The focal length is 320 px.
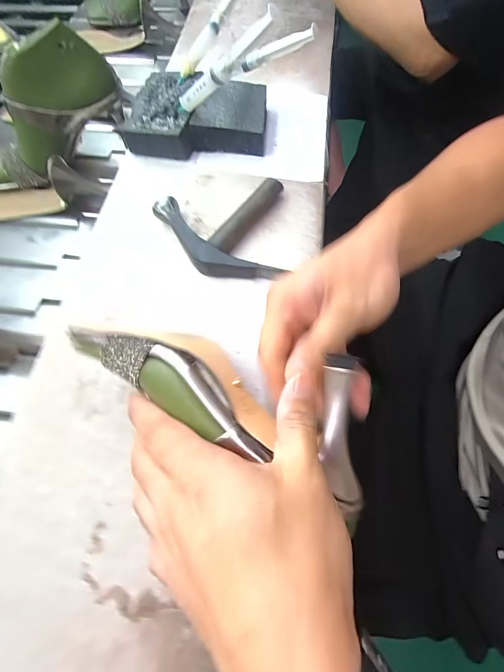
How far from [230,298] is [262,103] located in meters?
0.26

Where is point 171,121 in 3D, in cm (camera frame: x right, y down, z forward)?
(-9.3, -26.1, 38.0)

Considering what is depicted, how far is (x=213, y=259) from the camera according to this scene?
0.31 metres

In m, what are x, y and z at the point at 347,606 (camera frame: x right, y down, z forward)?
(0.040, 0.107, 0.135)

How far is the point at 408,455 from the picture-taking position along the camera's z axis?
37.4 centimetres

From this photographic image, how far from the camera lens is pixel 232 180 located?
14.77 inches

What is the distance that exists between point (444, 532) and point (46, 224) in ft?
1.97

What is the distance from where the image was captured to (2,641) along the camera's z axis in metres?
0.25

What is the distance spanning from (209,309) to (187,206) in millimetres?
133

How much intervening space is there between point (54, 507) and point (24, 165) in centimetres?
42.2

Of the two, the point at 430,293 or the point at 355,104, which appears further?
the point at 355,104

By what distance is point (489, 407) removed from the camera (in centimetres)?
28.8

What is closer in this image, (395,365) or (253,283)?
(253,283)

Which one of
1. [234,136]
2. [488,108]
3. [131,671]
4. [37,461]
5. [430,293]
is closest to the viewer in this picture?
[131,671]

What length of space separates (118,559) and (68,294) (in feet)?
0.94

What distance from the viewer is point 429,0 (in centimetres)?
36.4

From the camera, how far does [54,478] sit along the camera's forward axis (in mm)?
277

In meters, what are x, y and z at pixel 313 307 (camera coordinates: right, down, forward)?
(0.044, -0.021, 0.213)

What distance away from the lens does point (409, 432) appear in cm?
38.4

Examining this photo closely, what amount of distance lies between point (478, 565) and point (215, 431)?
0.29 metres

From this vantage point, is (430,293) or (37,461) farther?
(430,293)

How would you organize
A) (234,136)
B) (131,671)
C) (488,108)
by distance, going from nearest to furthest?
(131,671) → (234,136) → (488,108)

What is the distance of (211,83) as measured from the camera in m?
0.32
